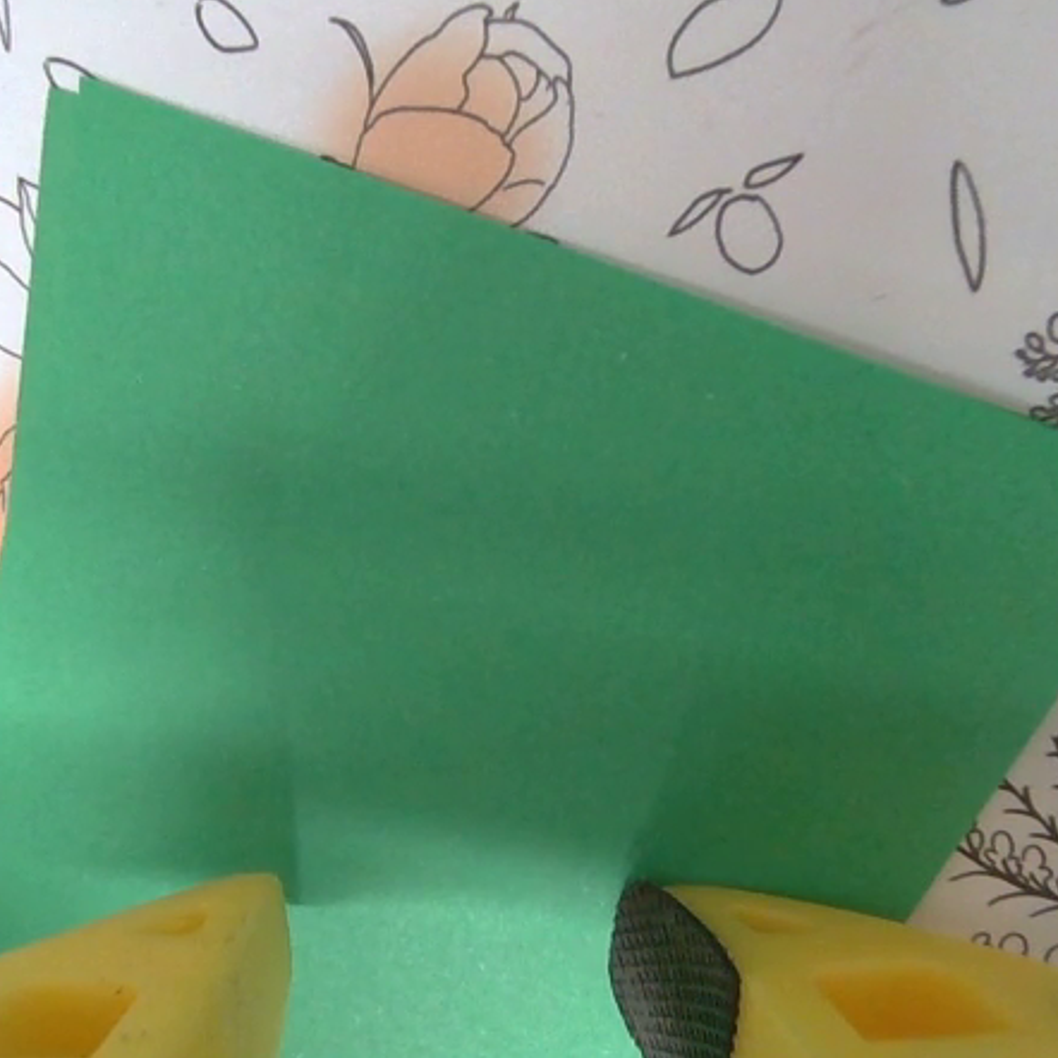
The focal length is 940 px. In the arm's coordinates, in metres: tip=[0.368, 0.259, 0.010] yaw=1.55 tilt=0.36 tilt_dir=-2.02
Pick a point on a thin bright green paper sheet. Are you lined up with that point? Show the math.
Thin bright green paper sheet: at (465, 578)
Spot straight below the gripper: (483, 905)
Gap right in the picture ≈ -0.002 m
Gap up in the picture ≈ 0.035 m
Picture right, in the arm's axes = (cos(yaw), sin(yaw)) = (cos(1.55), sin(1.55)) = (0.021, 1.000)
Picture up, in the arm's axes = (-sin(yaw), cos(yaw)) = (-1.000, 0.021)
Move = gap right × picture right + gap up × picture up = -0.002 × (0.021, 1.000) + 0.035 × (-1.000, 0.021) = (-0.035, -0.001) m
Target = tip + move = (0.368, 0.259) + (-0.035, -0.001) = (0.333, 0.258) m
Length of the move = √((-0.035)² + (-0.001)²) = 0.035 m
Lined up (within 0.02 m)? 0.035 ≥ 0.02, so no
